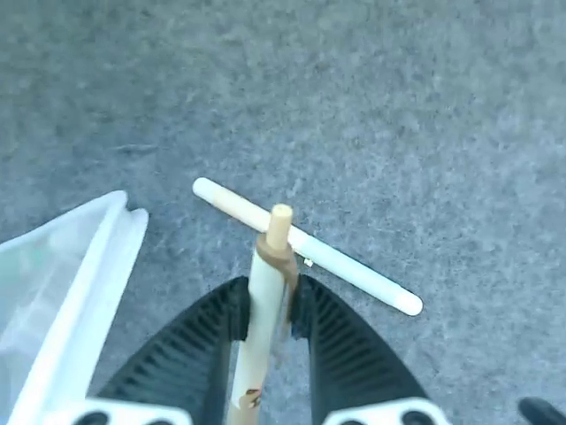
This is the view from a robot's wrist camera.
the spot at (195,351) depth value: 9.2 centimeters.
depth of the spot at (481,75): 19.7 centimeters.
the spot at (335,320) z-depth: 10.8 centimeters.
